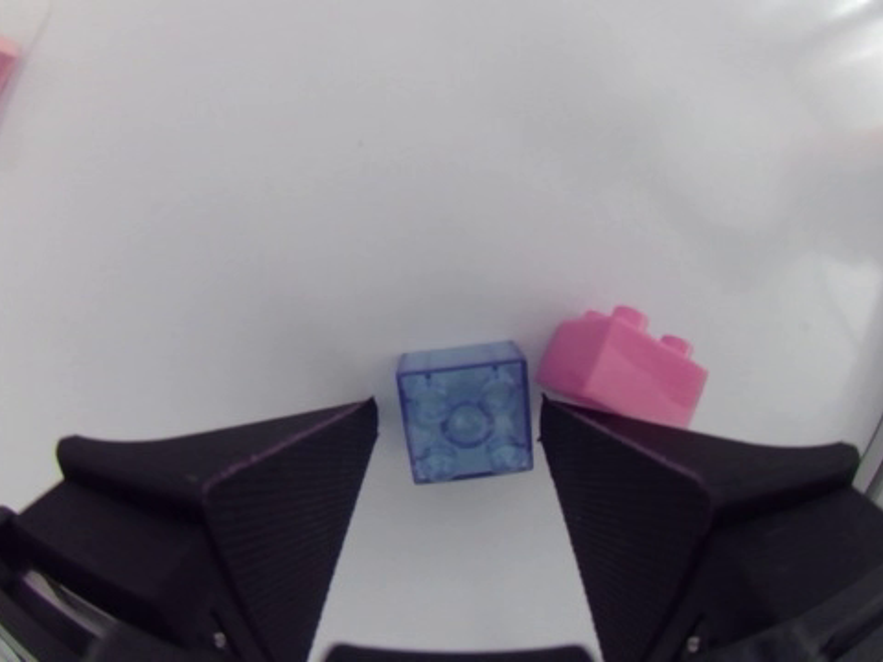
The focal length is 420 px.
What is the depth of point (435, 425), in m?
0.098
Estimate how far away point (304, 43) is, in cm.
10.1
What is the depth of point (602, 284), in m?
0.114
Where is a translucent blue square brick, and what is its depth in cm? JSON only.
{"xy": [464, 383], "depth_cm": 9.7}
